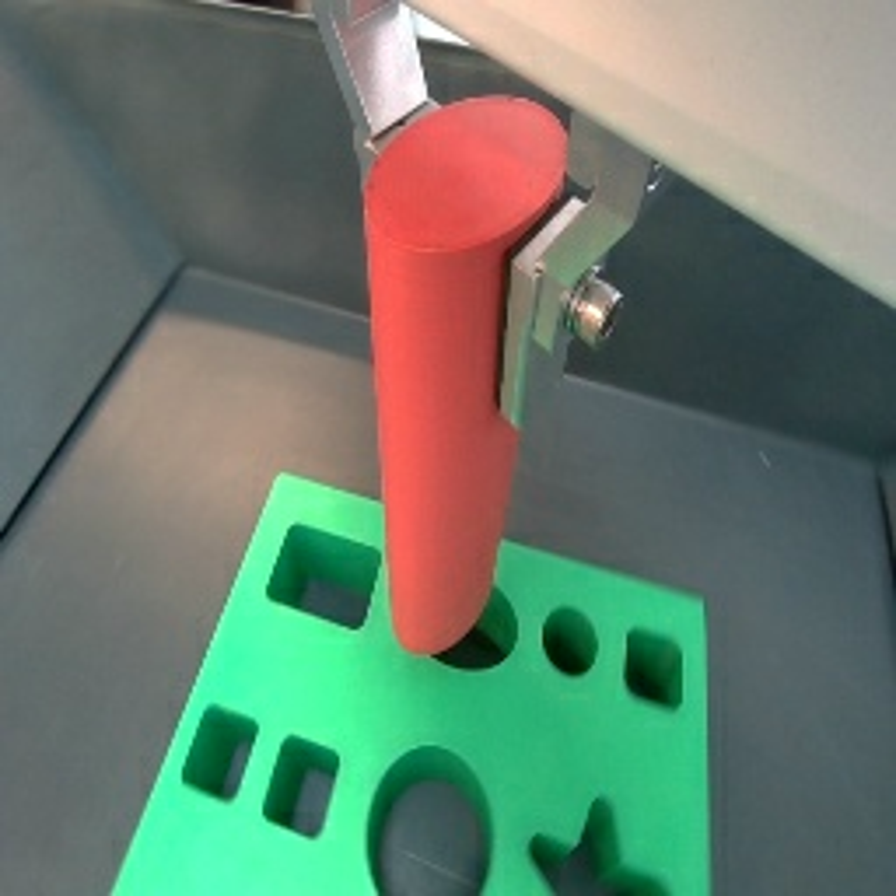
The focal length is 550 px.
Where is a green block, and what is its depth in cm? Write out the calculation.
Location: (589, 726)
Opposite edges: (194, 686), (705, 686)
Size in the image = 705 - 194 = 511 px
Real size ≈ 23.7 cm
Distance = focal length × real size / size in the image = 550 × 23.7 / 511 = 25.5 cm
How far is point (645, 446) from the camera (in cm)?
37.5
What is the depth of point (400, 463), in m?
0.15
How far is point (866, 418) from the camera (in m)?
0.35
